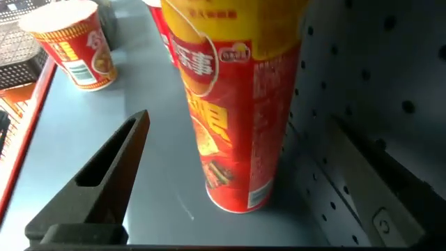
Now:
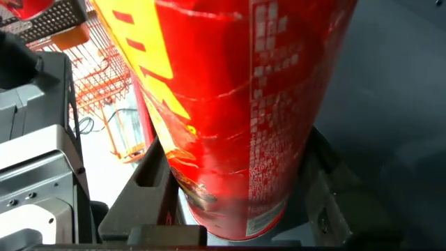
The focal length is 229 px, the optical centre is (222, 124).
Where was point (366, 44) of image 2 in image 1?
hidden
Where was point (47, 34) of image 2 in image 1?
[2, 87]
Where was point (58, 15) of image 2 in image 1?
[14, 73]
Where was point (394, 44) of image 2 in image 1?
hidden
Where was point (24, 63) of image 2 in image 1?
out of view
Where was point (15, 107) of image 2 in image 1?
out of view
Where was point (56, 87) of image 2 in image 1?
out of view
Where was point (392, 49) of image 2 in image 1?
hidden
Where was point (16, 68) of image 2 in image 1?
out of view
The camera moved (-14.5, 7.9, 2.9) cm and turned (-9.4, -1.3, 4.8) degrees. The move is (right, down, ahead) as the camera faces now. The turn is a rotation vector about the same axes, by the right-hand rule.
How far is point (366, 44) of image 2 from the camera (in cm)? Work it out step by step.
Match in image 1: hidden, so can't triangulate
Depth by eye ≈ 24.4 cm
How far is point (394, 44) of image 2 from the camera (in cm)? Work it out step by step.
Match in image 1: hidden, so can't triangulate
Depth by eye ≈ 23.8 cm
